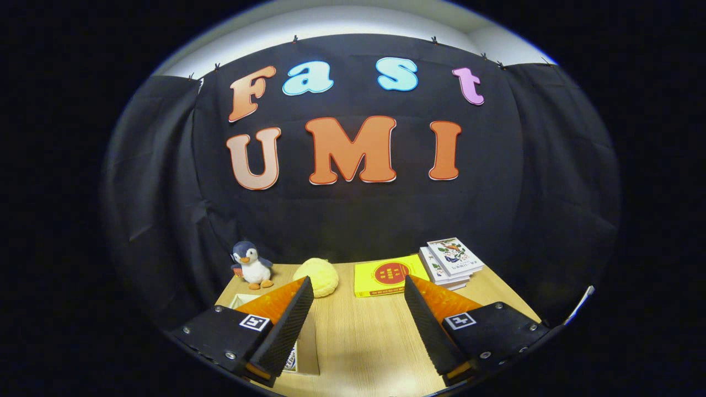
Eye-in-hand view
Estimate the distance from the camera to the yellow book. [m]
Don't guess: give absent if it isn't shown.
=> 0.602
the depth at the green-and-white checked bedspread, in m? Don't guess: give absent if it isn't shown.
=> absent
What distance is there between the yellow plush ball @ <317, 277> and point <384, 72>, in m? Don't guess: give absent if it isn't shown.
=> 0.959
